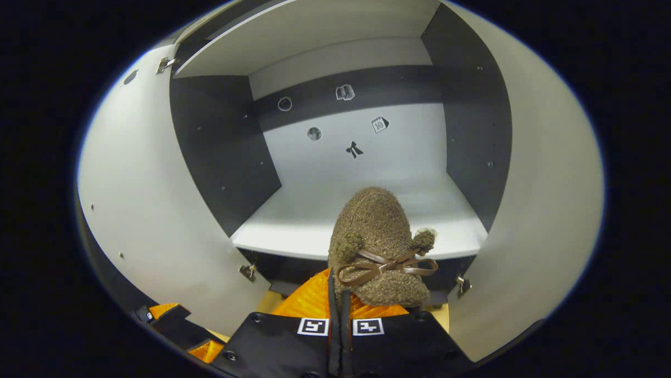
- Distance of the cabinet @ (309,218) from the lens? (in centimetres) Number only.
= 34.6
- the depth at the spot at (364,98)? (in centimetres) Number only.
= 37.2
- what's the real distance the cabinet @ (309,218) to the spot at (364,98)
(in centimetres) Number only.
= 34.1
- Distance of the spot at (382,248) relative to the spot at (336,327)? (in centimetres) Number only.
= 7.0
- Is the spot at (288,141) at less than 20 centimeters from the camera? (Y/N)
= N.
